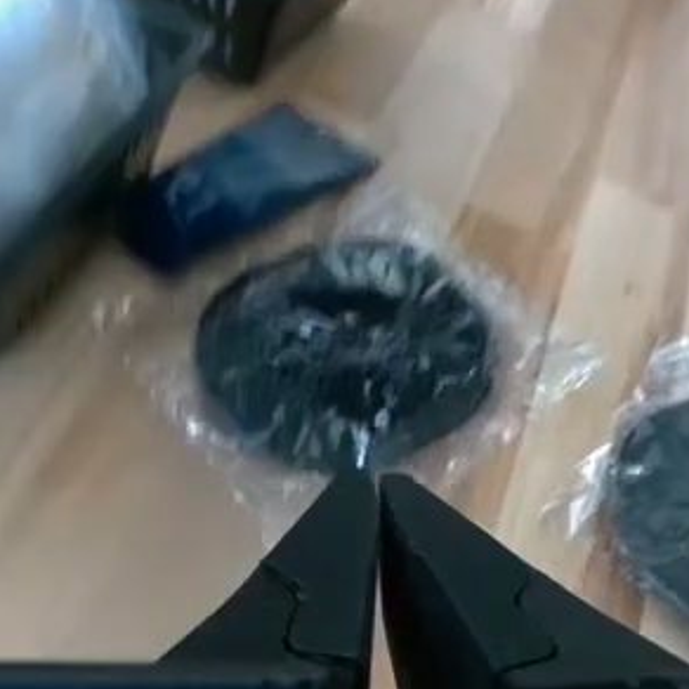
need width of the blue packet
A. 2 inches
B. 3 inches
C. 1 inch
C
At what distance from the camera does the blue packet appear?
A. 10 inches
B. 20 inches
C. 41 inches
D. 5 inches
A
